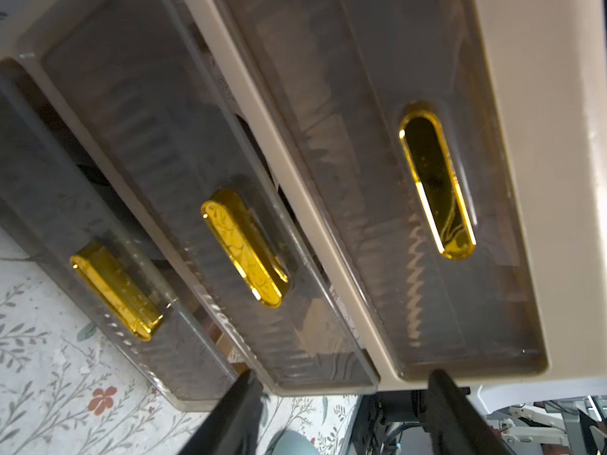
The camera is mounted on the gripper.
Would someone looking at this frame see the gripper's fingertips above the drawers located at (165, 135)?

No.

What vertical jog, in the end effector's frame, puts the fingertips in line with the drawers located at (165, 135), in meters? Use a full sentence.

The up/down move of the end effector in its own frame that lines it up with the drawers located at (165, 135) is 0.058 m up.

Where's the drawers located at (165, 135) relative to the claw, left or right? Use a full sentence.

To reach the drawers located at (165, 135), the hand has to go left.

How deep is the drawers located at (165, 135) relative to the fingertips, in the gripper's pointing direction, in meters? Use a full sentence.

Counting only the direction the gripper points, the drawers located at (165, 135) is ahead of the jaw tips by 0.049 m.

